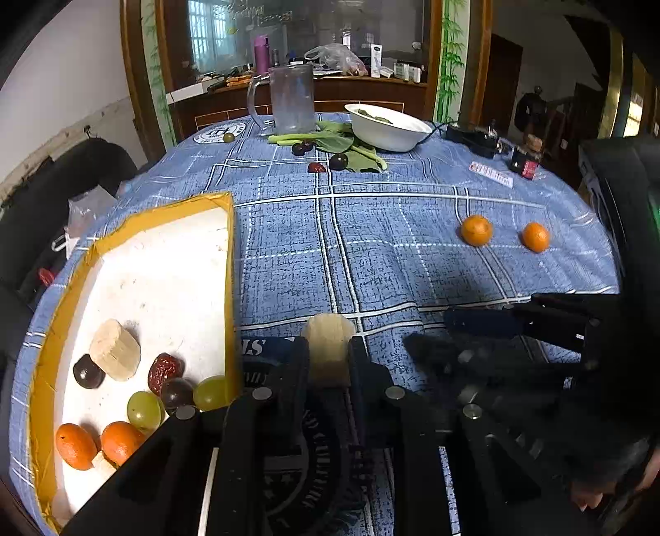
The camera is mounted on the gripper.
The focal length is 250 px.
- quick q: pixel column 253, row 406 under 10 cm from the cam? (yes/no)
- yes
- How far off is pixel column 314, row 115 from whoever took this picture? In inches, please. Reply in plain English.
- The distance from the camera to pixel column 314, row 115 is 15.8 in.
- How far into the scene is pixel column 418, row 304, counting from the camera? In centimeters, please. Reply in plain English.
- From the viewpoint of this photo, pixel column 418, row 304 is 17.8 cm away.
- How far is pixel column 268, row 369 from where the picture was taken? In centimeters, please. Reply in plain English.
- Seen from the camera, pixel column 268, row 369 lies at a depth of 14.6 cm.
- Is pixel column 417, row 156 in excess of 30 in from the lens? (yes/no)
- no
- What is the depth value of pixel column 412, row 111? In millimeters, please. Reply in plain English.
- Pixel column 412, row 111 appears at a camera distance of 912 mm.
